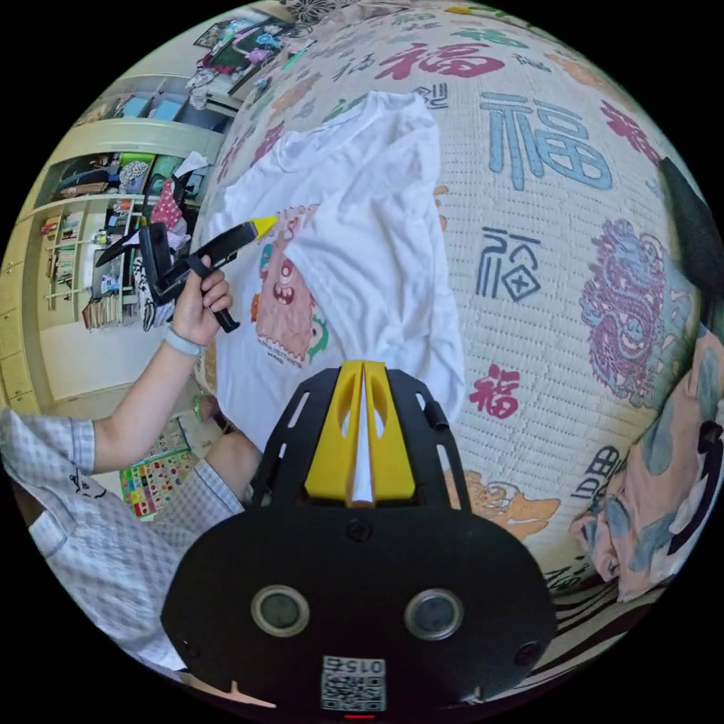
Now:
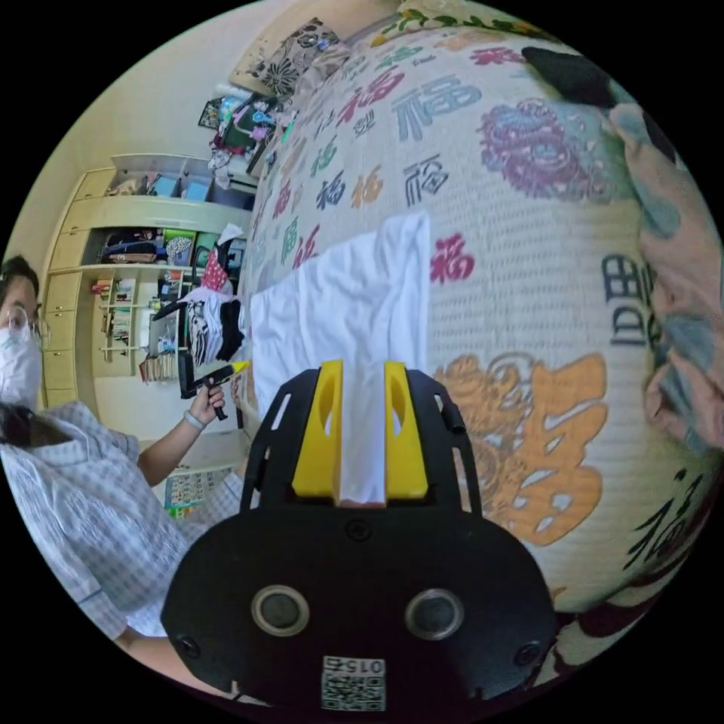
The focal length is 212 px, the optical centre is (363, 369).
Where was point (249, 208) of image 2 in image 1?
[220, 131]
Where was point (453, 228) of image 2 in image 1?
[515, 363]
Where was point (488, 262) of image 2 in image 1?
[528, 415]
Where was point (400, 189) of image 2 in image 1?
[472, 257]
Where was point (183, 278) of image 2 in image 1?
[133, 208]
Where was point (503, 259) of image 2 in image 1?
[540, 420]
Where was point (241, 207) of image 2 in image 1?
[211, 128]
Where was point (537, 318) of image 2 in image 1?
[535, 470]
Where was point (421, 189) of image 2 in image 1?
[500, 281]
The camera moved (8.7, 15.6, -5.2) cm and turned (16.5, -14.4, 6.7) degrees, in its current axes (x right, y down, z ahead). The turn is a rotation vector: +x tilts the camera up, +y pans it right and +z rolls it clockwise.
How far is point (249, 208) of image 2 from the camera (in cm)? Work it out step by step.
Match in image 1: (220, 131)
Lens distortion: too large to triangulate
Depth by eye ≈ 196.1 cm
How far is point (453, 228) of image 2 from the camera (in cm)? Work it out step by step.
Match in image 1: (515, 363)
Lens distortion: too large to triangulate
Depth by eye ≈ 17.3 cm
